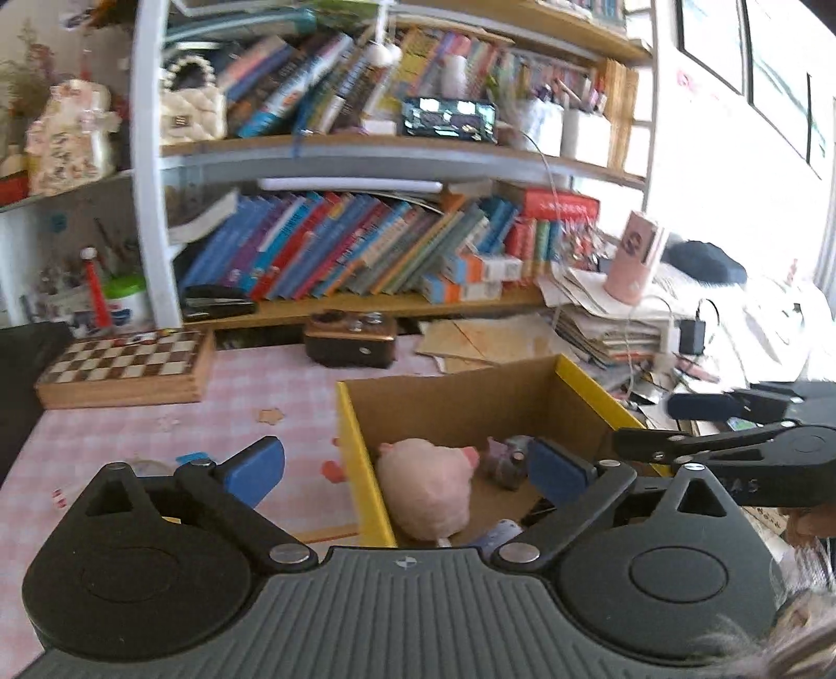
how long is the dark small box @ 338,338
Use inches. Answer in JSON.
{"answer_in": 5.2}
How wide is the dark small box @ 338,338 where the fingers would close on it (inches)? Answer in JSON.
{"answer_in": 3.2}
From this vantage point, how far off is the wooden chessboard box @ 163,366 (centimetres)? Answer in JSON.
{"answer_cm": 45.8}
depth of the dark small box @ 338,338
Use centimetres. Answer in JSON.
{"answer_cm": 54.9}
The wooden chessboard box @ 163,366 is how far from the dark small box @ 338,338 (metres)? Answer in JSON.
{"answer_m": 0.252}
